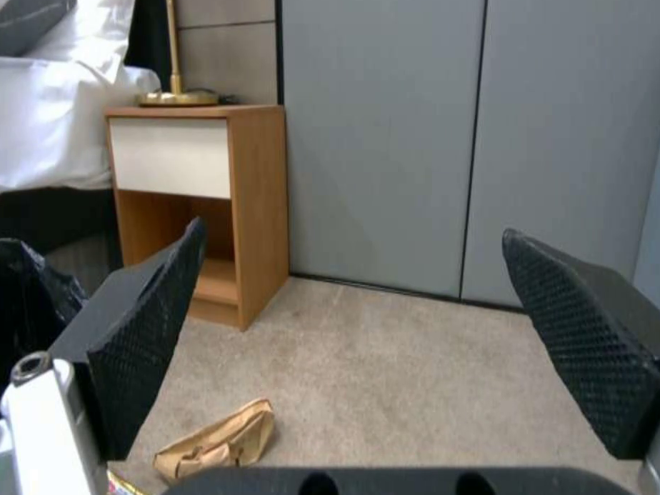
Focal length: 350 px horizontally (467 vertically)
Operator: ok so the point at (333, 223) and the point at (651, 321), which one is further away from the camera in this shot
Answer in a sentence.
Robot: Out of the point at (333, 223) and the point at (651, 321), the one further from the camera is the point at (333, 223).
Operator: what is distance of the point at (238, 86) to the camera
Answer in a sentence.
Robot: The range from the camera to the point at (238, 86) is 43.8 inches.
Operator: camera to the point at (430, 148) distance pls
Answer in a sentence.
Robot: The camera is separated from the point at (430, 148) by 38.7 inches.
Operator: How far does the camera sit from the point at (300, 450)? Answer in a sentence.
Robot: The scene depth at the point at (300, 450) is 23.3 inches.
